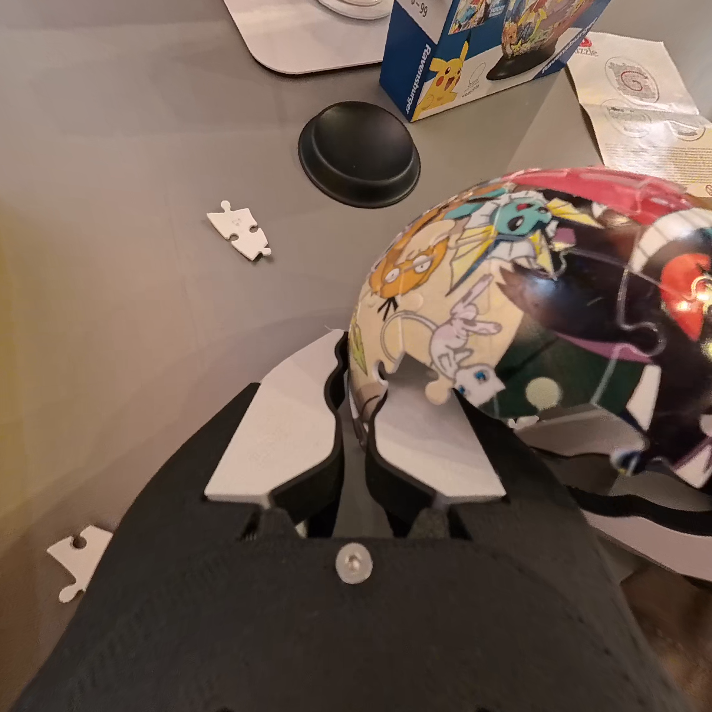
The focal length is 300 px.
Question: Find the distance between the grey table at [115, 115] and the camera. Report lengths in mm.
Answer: 197mm

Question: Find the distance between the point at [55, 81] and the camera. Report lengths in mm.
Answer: 196mm

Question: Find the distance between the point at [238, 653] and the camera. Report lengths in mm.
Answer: 40mm

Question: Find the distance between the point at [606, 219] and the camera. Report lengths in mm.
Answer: 63mm

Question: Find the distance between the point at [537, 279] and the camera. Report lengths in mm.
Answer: 61mm

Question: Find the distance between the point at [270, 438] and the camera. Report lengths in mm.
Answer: 76mm

